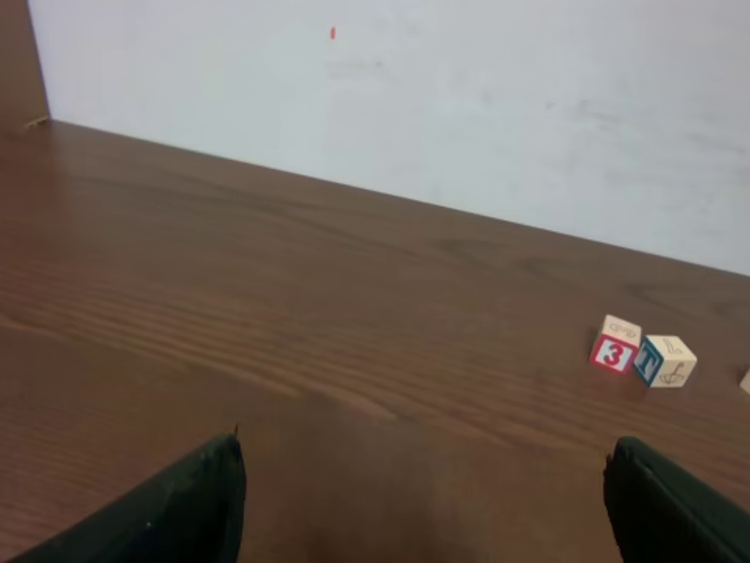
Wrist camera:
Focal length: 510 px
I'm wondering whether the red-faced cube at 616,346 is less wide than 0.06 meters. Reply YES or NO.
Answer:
YES
